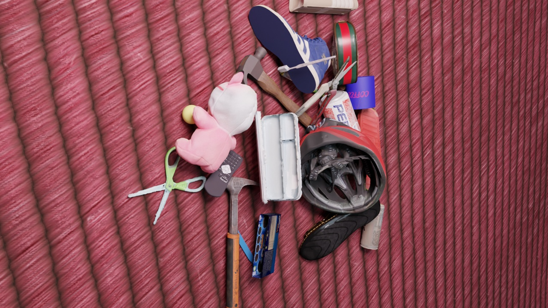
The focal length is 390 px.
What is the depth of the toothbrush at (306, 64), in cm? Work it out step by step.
Opposite edges: (278, 70), (334, 55)
Physical size parallel to the image plane: about 12.7 cm
Apparent size = sqrt((334 - 278)^2 + (70 - 55)^2) = 58 px
Distance = focal length * physical size / apparent size = 390 * 12.7 / 58 = 85.4 cm
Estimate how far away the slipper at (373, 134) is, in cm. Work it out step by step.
Opposite edges: (375, 110), (382, 166)
Physical size parallel to the image plane: about 16.2 cm
Apparent size = sqrt((382 - 375)^2 + (166 - 110)^2) = 56 px
Distance = focal length * physical size / apparent size = 390 * 16.2 / 56 = 112.8 cm
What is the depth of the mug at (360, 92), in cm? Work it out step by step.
Opposite edges: (360, 76), (360, 109)
Physical size parallel to the image plane: about 9.2 cm
Apparent size = 109 - 76 = 33 px
Distance = focal length * physical size / apparent size = 390 * 9.2 / 33 = 108.7 cm
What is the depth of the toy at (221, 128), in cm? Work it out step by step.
Opposite edges: (242, 72), (182, 158)
Physical size parallel to the image plane: about 21.9 cm
Apparent size = sqrt((242 - 182)^2 + (158 - 72)^2) = 105 px
Distance = focal length * physical size / apparent size = 390 * 21.9 / 105 = 81.3 cm
